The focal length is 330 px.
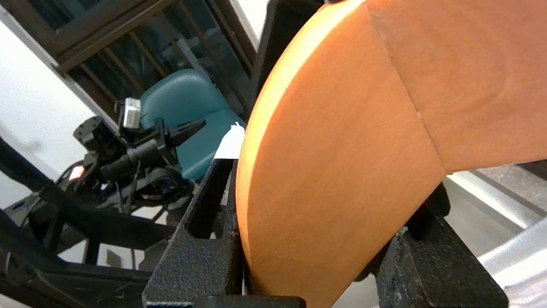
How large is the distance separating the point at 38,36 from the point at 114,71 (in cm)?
30.7

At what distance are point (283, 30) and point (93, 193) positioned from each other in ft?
1.53

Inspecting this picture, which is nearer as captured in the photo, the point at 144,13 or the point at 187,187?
the point at 187,187

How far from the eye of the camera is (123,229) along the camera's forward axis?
0.37m

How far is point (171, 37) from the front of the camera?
60.97 inches

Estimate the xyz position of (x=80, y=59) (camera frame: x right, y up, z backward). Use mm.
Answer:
(-837, 407, -1400)

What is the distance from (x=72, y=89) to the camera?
1403mm

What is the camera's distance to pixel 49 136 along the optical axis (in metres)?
1.42

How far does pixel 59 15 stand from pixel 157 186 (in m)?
1.17

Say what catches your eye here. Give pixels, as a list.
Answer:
- hanger [381,120]

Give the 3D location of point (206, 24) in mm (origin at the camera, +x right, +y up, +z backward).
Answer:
(-333, 637, -1597)

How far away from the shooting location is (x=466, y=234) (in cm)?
124.3

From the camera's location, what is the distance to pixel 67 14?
4.471 feet

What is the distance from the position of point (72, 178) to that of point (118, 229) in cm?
29.8

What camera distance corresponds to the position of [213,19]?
160.3 cm

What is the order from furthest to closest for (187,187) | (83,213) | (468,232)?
(468,232) → (187,187) → (83,213)

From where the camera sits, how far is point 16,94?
1.30m
